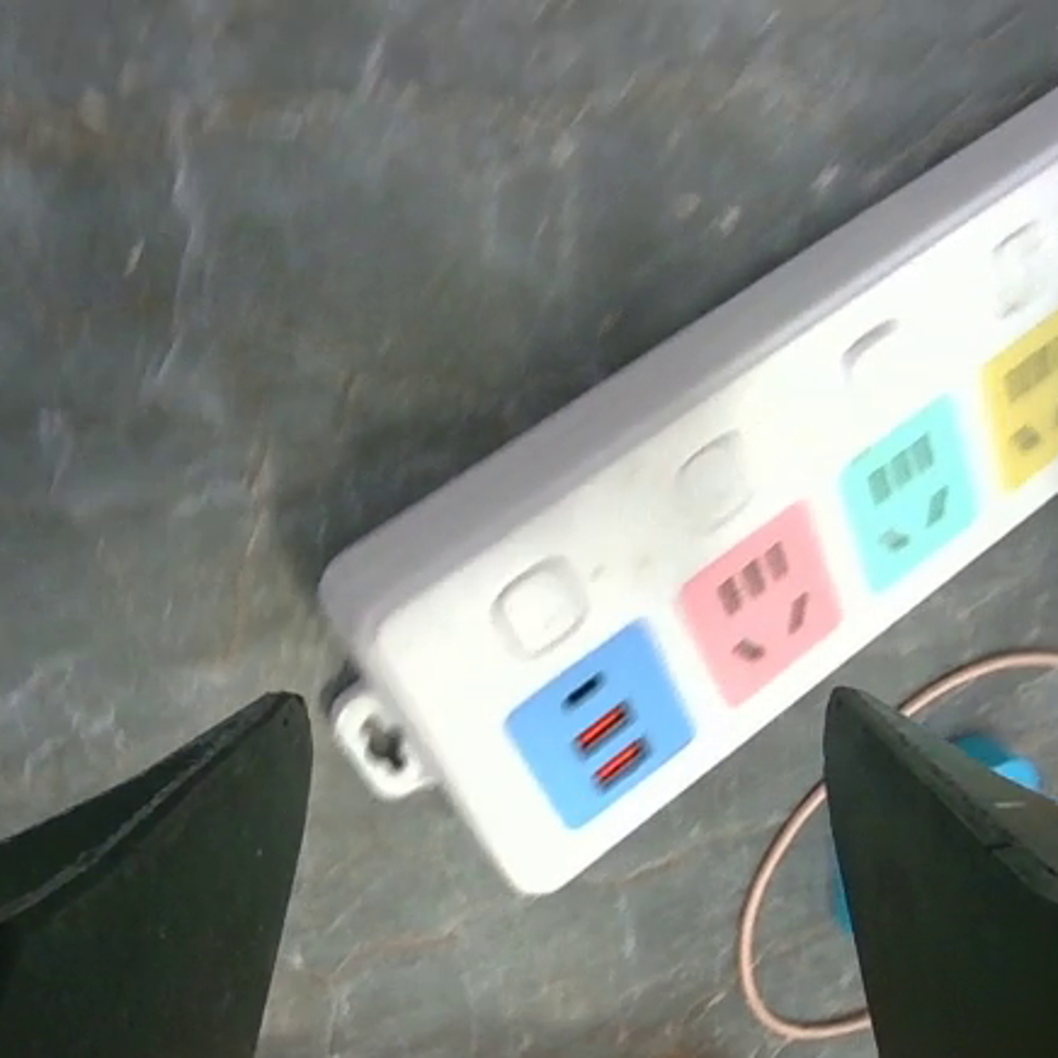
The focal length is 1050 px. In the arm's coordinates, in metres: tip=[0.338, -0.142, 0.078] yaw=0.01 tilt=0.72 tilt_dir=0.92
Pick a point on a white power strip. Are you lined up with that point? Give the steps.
White power strip: at (593, 612)
Where the gripper would land if lowered vertically: (457, 629)
Gap right in the image ~ 0.027 m
Gap up in the image ~ -0.001 m
Image right, in the arm's axes = (cos(yaw), sin(yaw)) = (cos(0.01), sin(0.01)) = (1.000, 0.010)
Image up, in the arm's axes = (-sin(yaw), cos(yaw)) = (-0.010, 1.000)
Move = gap right * image right + gap up * image up = 0.027 * (1.000, 0.010) + (-0.001) * (-0.010, 1.000) = (0.027, -0.001) m
New position = tip + move = (0.338, -0.142) + (0.027, -0.001) = (0.365, -0.143) m
Distance to move = sqrt(0.027**2 + (-0.001)**2) = 0.027 m
Lined up (within 0.02 m)? 0.027 >= 0.02, so no
